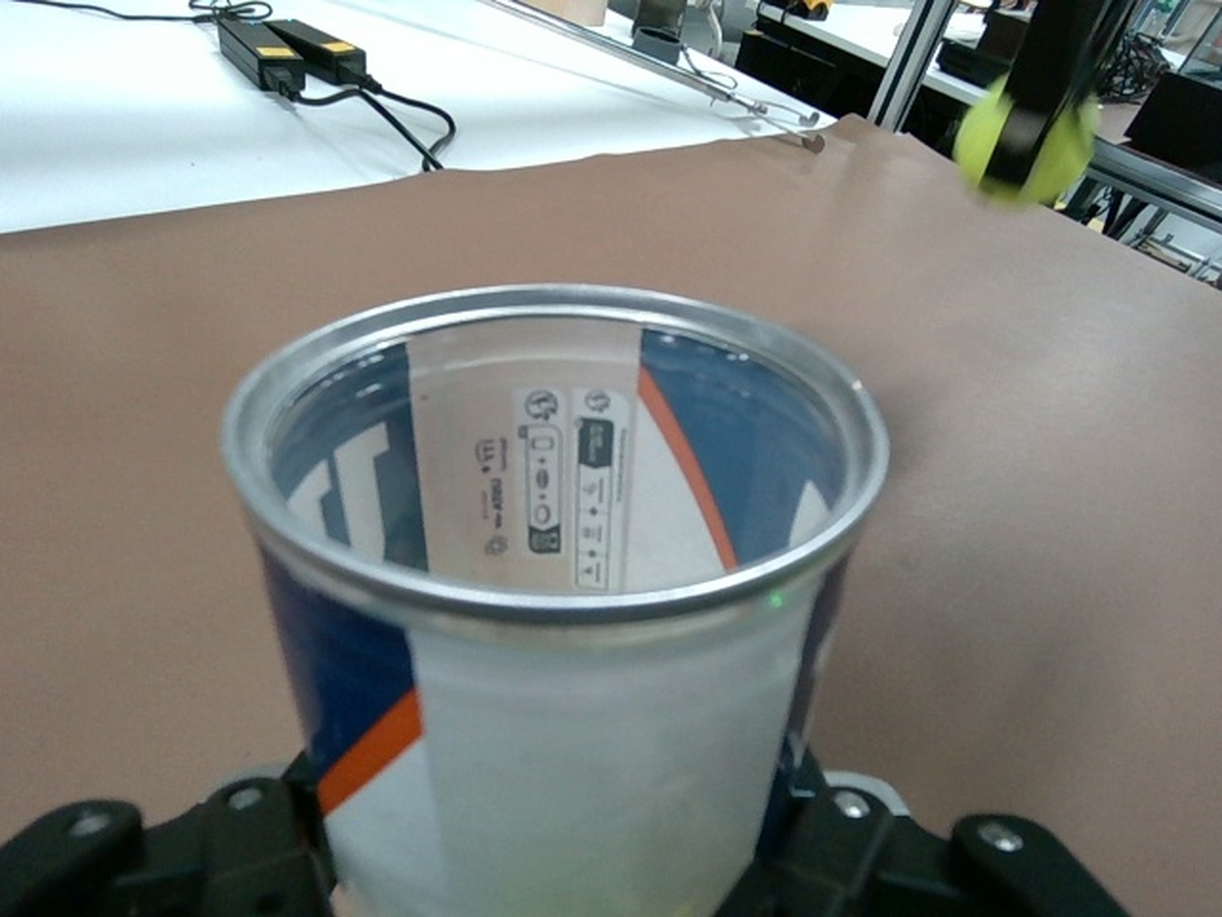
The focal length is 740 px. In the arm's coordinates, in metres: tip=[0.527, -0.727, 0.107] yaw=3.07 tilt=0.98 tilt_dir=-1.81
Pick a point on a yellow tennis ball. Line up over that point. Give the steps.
Yellow tennis ball: at (1062, 161)
Spot straight below the gripper: (512, 914)
Error right in the picture: about 0.212 m
Error up in the picture: about 0.273 m
Picture right, in the arm's axes = (cos(yaw), sin(yaw)) = (cos(3.07), sin(3.07)) = (-0.997, 0.072)
Picture up, in the arm's axes = (-sin(yaw), cos(yaw)) = (-0.072, -0.997)
Move = error right * picture right + error up * picture up = 0.212 * (-0.997, 0.072) + 0.273 * (-0.072, -0.997) = (-0.231, -0.257) m
Target = tip + move = (0.527, -0.727) + (-0.231, -0.257) = (0.296, -0.984) m
Length of the move = sqrt((-0.231)^2 + (-0.257)^2) = 0.346 m
Lined up before the move (within 0.02 m)? 0.346 >= 0.02, so no
